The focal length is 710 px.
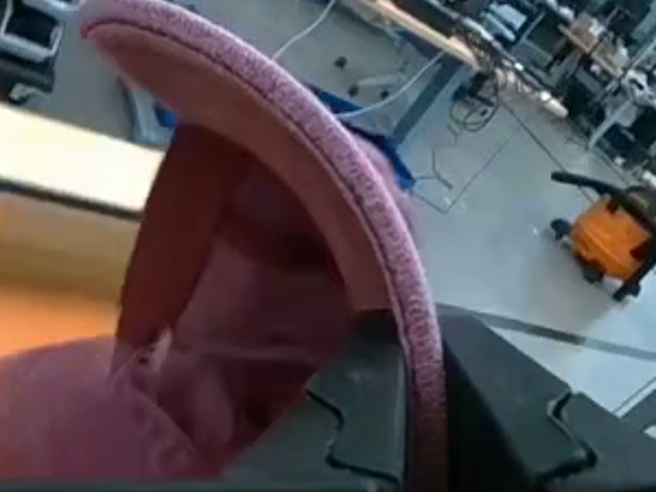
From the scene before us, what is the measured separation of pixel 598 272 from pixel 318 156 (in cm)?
398.7

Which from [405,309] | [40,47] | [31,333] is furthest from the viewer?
[40,47]

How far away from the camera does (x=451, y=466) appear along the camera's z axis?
85 millimetres

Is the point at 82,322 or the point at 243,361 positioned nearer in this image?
the point at 243,361

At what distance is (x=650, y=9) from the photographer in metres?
4.737

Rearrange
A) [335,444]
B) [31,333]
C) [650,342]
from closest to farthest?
[335,444] < [31,333] < [650,342]

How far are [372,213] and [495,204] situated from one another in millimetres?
3882

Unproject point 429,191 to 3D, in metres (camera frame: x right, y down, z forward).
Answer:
(0.487, -0.265, 3.377)

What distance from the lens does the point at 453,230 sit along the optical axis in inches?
126.81

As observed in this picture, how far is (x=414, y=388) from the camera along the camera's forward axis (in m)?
0.089

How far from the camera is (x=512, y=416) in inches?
2.69

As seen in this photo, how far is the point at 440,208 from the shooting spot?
10.953ft

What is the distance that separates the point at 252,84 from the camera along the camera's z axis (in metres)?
0.094

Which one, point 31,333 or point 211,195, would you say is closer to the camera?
point 211,195

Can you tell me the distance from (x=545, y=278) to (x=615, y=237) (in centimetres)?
57.4

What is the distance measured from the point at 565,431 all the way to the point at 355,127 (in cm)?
288.3

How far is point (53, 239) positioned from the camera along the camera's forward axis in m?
0.382

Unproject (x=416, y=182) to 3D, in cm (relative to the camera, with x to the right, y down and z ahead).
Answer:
(42.1, -30.4, 334.7)

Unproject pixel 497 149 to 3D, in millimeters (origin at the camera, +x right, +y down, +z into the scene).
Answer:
(1123, -640, 4642)

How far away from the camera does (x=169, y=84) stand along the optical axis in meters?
0.110

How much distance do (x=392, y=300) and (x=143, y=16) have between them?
0.170 ft

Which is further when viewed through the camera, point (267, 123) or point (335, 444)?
point (267, 123)

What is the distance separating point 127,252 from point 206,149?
29.0 cm
